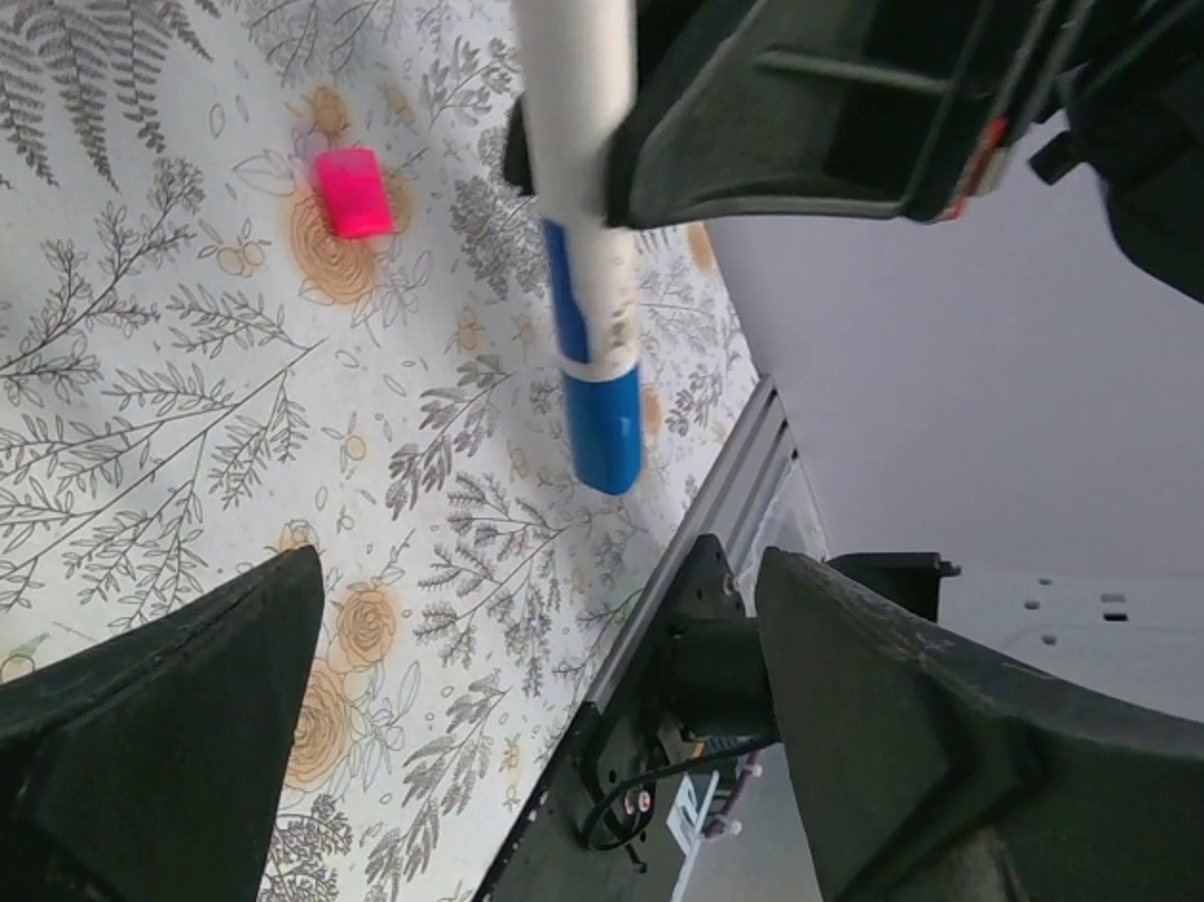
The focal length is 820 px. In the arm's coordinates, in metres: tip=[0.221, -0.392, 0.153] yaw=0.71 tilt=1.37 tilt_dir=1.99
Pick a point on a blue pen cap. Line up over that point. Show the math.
Blue pen cap: at (601, 402)
Spot straight below the gripper: (131, 632)
Gap right in the picture ≈ -0.004 m
Gap up in the picture ≈ 0.027 m
Picture right, in the arm's axes = (cos(yaw), sin(yaw)) = (cos(0.71), sin(0.71)) = (0.758, 0.652)
Picture up, in the arm's axes = (-sin(yaw), cos(yaw)) = (-0.652, 0.758)
Move = gap right * picture right + gap up * picture up = -0.004 * (0.758, 0.652) + 0.027 * (-0.652, 0.758) = (-0.021, 0.018) m
New position = tip + move = (0.221, -0.392) + (-0.021, 0.018) = (0.200, -0.374) m
Distance to move = sqrt((-0.021)^2 + 0.018^2) = 0.028 m
Already lined up (within 0.02 m)? 0.028 >= 0.02, so no
